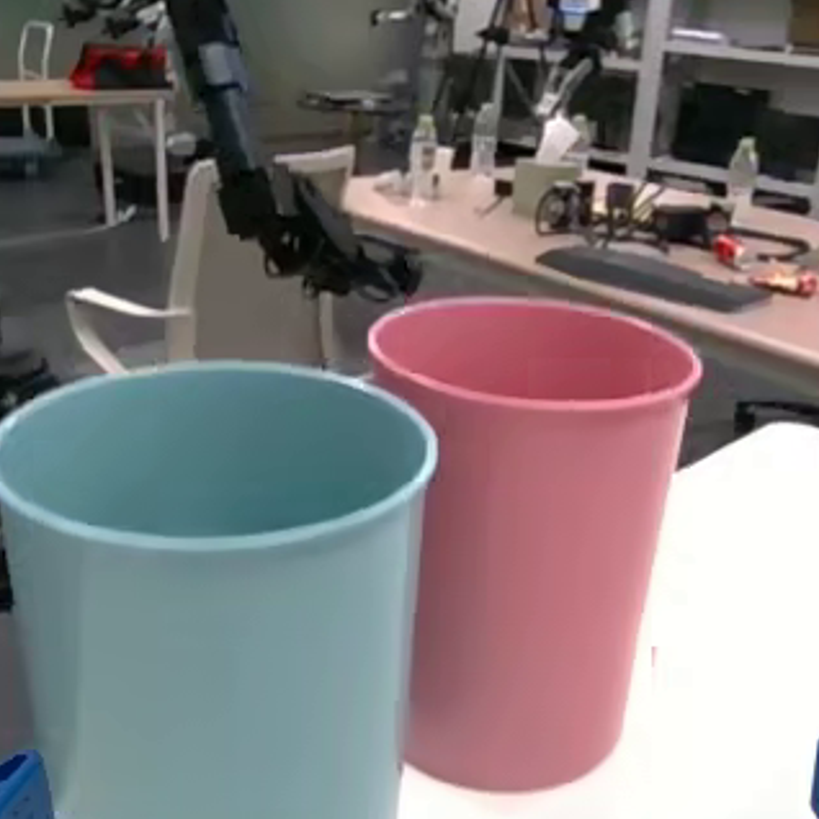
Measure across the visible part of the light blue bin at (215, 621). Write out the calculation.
True size ≈ 13.8 cm
Opposite edges: (37, 716), (408, 645)
Size in the image = √((408 - 37)² + (716 - 645)²) = 378 px
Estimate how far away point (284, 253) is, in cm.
73.6
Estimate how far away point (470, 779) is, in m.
0.533
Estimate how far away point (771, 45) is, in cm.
670.7
